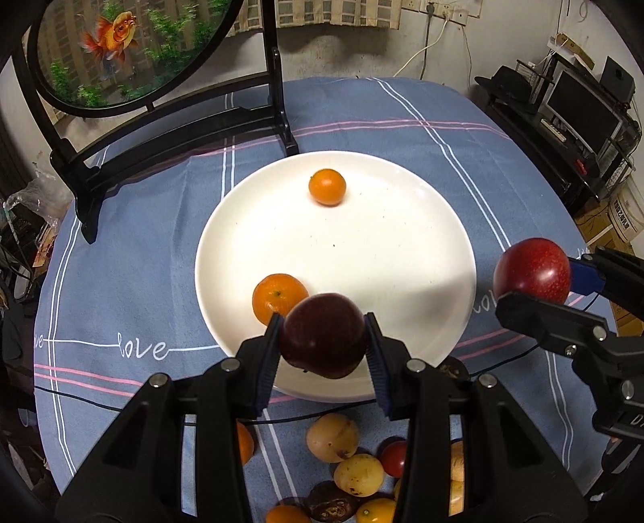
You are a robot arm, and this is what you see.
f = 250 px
Pick the nearer of the dark red plum at (324, 334) and the black stand at (184, 136).
the dark red plum
Estimate depth: the surface at (365, 198).
roughly 26.8 cm
Distance of the white plate at (382, 250) from the lens?
roughly 23.7 cm
Compute the depth of the surface at (523, 268) in camera coordinates.
roughly 7.7 cm
The surface at (110, 254) and the surface at (334, 58): which of them is farther from the lens?
the surface at (334, 58)
Where along the depth axis is the surface at (299, 348), counting from the camera?
roughly 9.2 cm
Distance of the surface at (345, 120) from the lens?
roughly 34.1 cm
The white plate at (382, 250) is how far from the black stand at (184, 136)?
roughly 30.4 cm
